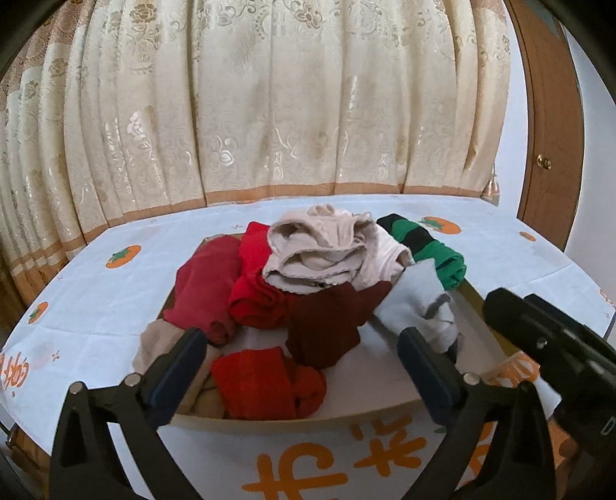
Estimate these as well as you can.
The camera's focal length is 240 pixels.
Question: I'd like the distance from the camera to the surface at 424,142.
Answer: About 0.480 m.

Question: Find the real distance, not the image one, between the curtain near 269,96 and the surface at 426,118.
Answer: About 0.377 m.

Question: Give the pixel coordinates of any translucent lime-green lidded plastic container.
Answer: No translucent lime-green lidded plastic container in view.

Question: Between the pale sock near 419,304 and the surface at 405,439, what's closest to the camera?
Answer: The surface at 405,439.

